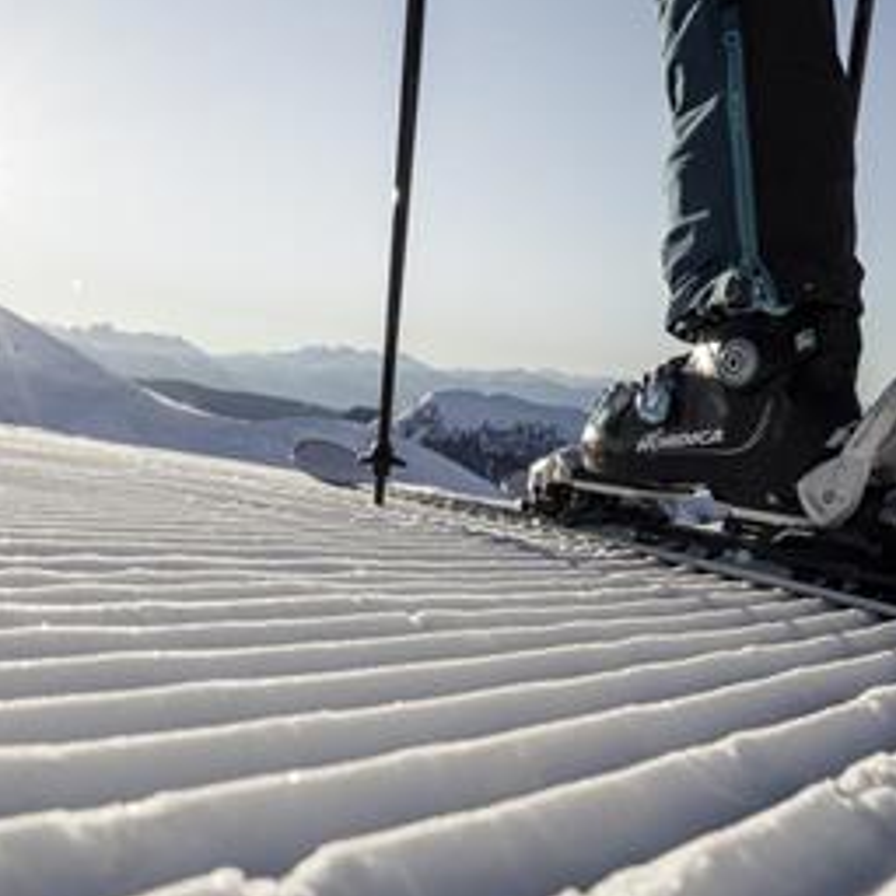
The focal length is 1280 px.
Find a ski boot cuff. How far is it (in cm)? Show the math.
Position in the image: (778, 344)
Endpoints: (694, 355), (859, 334)
Span in the image = √((859 − 694)² + (355 − 334)²) = 166 px
Physical span ≈ 14.9 cm
Distance = focal length × physical span ÷ span in the image = 1280 × 14.9 ÷ 166 = 114.9 cm
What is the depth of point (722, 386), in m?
1.185
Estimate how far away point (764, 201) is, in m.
1.160
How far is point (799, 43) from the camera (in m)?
1.175
